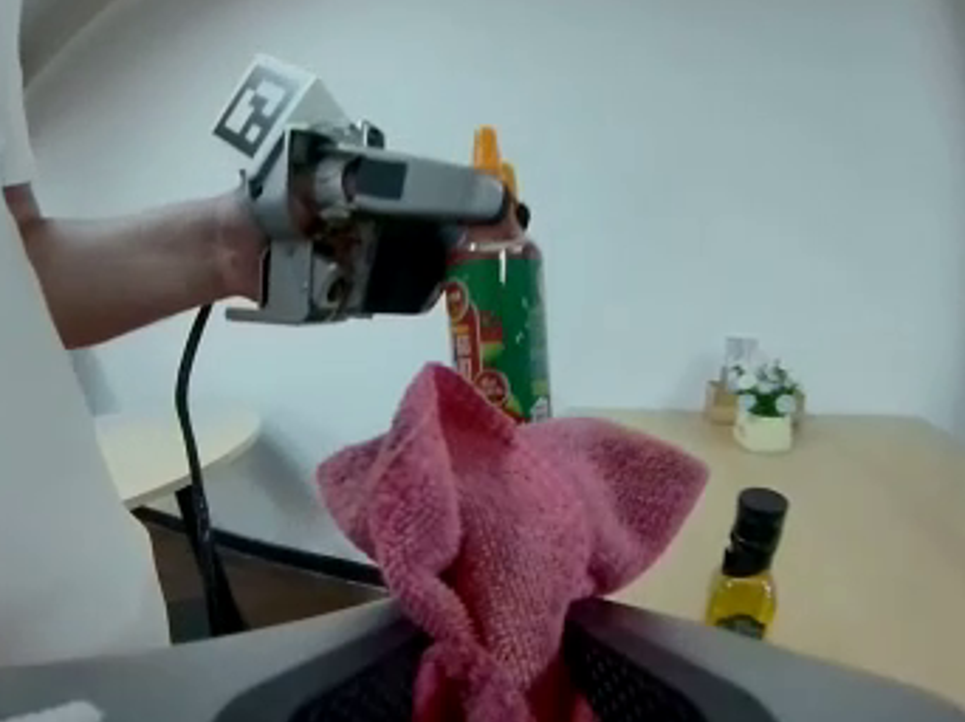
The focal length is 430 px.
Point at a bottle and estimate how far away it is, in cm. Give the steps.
Location: (498, 272)
Opposite edges: (451, 278), (544, 272)
Span in pixels = √((544 - 451)² + (278 - 272)²) = 93 px
True span ≈ 5.0 cm
Distance = focal length × true span / span in pixels = 430 × 5.0 / 93 = 23.1 cm
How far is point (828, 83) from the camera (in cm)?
80.1
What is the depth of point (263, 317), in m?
0.24
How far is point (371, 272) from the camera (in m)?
0.27
